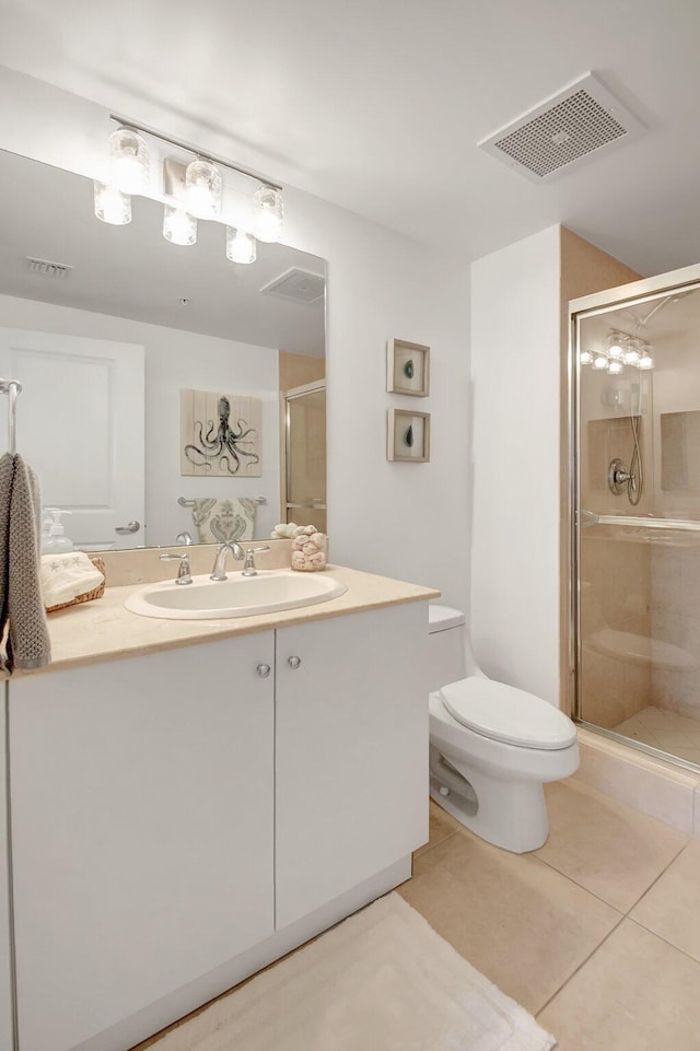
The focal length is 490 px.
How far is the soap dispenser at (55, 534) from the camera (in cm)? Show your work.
Edges: (56, 508), (56, 554)
True size: about 12.7 cm
Size in the image = 554 - 508 = 46 px
Distance from the camera = focal length * true size / size in the image = 490 * 12.7 / 46 = 135.3 cm
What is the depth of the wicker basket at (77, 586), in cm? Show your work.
Edges: (41, 582), (105, 582)
True size: about 16.2 cm
Size in the image = 105 - 41 = 64 px
Distance from the camera = focal length * true size / size in the image = 490 * 16.2 / 64 = 124.0 cm
